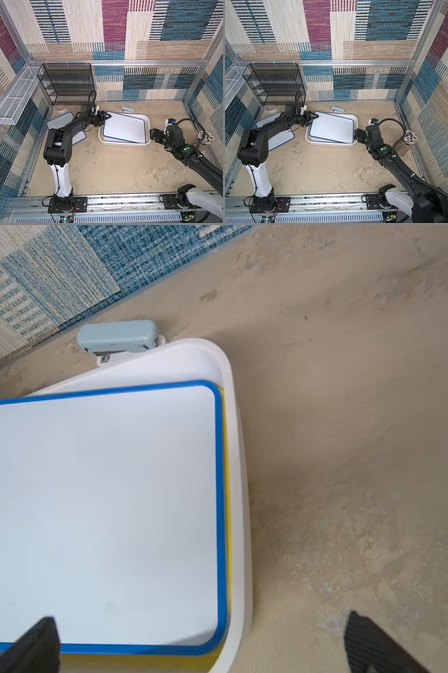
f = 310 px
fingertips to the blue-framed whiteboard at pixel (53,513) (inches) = 7.6
